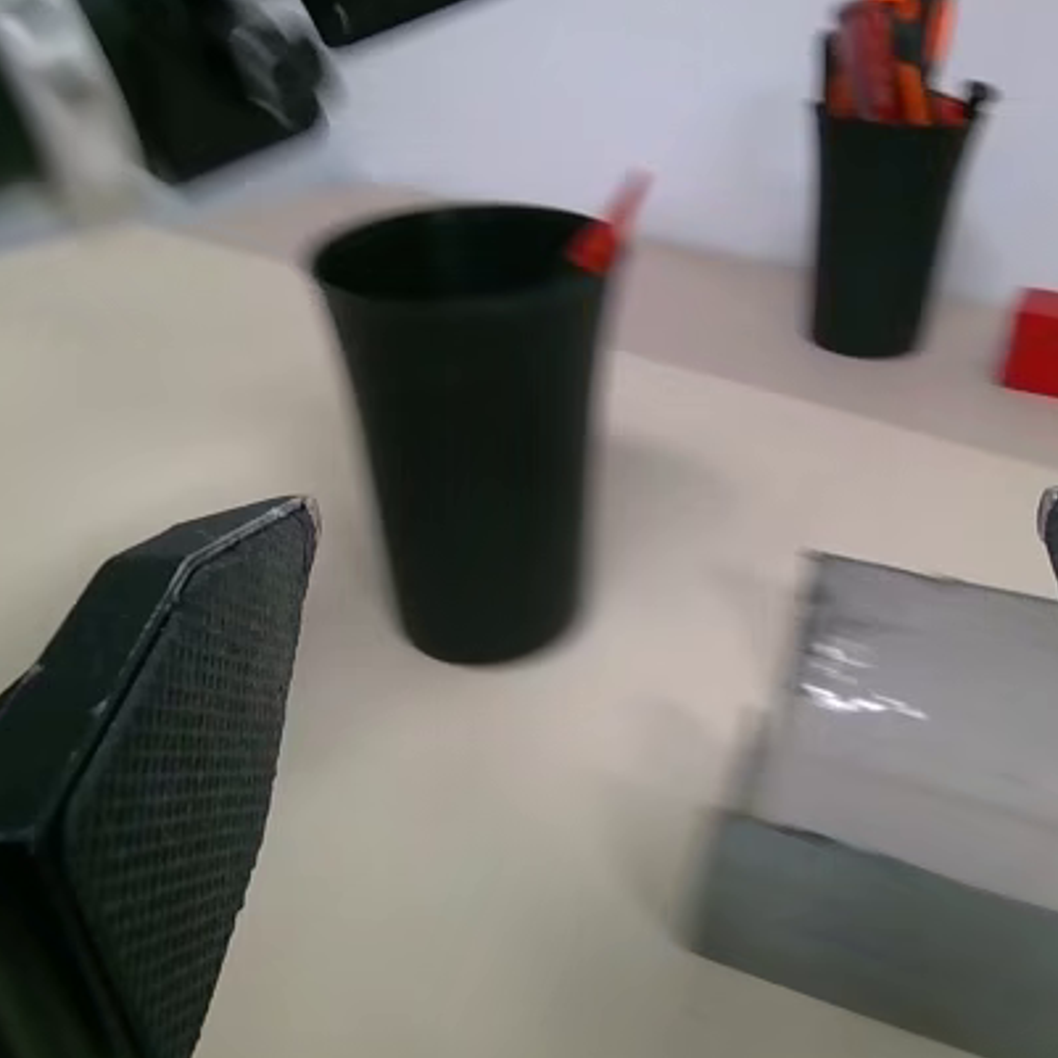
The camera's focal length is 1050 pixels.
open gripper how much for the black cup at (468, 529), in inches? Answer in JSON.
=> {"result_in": 2.3}
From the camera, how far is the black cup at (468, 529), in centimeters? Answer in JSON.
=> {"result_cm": 27.0}
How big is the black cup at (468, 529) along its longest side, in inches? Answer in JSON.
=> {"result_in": 5.0}
